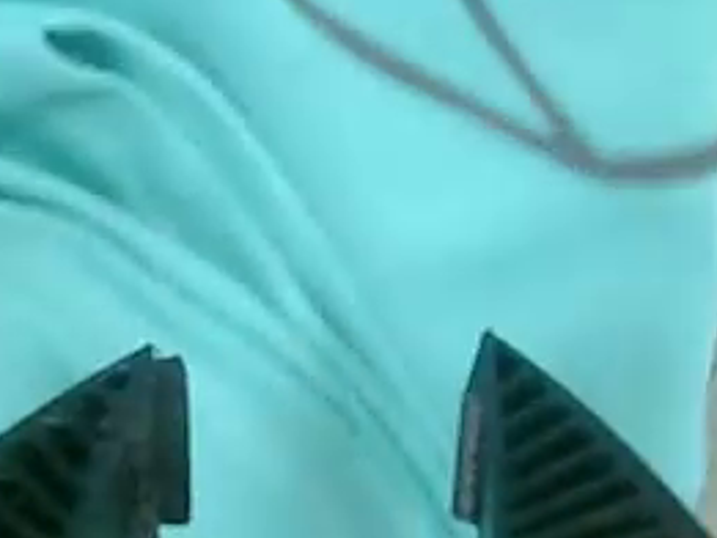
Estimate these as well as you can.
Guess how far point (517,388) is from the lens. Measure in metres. 0.125 metres.
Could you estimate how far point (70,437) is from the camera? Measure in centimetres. 11.2 centimetres.
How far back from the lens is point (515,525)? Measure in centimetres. 10.5 centimetres.
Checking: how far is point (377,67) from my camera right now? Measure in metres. 0.156 metres.
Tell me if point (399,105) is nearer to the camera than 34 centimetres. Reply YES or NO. YES.
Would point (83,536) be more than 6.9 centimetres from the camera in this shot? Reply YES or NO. YES.
